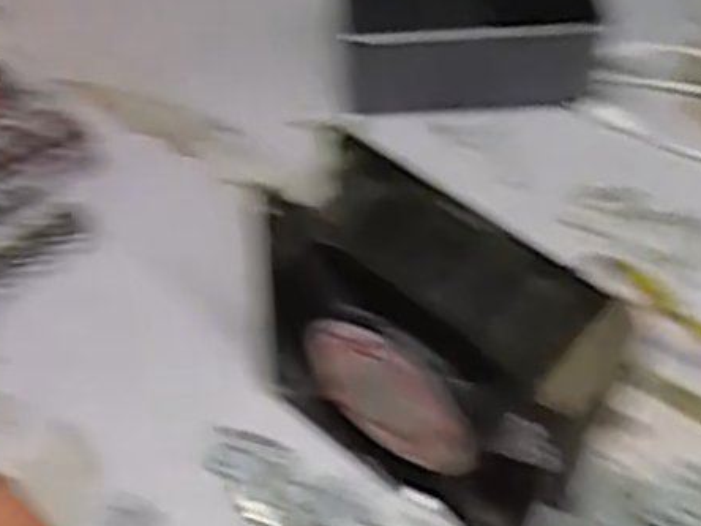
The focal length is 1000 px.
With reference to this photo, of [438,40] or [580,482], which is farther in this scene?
[438,40]

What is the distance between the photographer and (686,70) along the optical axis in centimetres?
50.5

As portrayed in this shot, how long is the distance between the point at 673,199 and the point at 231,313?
207 mm

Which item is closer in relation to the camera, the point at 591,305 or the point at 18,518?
the point at 18,518

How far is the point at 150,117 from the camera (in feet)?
1.63

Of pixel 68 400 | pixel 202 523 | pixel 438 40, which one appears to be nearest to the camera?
pixel 202 523

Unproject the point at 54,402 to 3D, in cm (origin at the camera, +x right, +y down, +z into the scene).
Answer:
(-11.5, 5.4, 39.1)

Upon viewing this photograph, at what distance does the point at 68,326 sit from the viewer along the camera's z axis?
0.41 meters

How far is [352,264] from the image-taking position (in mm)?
299

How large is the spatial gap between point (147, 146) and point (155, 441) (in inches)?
6.37

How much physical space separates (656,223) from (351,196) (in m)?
0.20

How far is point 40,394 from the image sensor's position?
39.3 centimetres

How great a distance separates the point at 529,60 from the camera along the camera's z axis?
0.48 m

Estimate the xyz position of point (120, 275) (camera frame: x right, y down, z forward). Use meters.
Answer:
(-0.100, 0.005, 0.434)

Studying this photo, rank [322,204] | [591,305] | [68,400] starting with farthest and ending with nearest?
[68,400], [322,204], [591,305]

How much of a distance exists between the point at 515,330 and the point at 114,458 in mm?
171

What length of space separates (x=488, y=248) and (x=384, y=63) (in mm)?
206

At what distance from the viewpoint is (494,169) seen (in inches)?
18.92

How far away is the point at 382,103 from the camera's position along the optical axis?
49.5 centimetres

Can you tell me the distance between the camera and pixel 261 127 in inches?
19.17

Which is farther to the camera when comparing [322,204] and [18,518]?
[322,204]

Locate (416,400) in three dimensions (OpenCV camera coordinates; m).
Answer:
(0.020, 0.043, 0.318)

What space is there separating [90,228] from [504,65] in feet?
0.68
